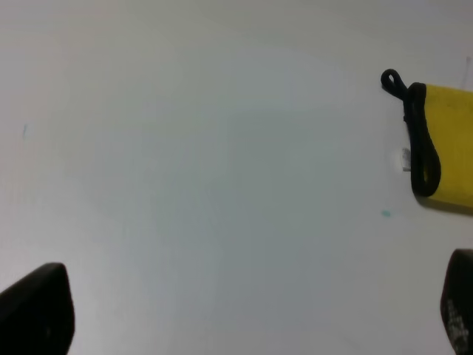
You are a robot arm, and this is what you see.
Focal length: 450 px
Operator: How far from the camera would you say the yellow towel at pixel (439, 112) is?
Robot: Maybe 44.9 cm.
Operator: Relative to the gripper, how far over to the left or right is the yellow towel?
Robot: 19.6 cm right.
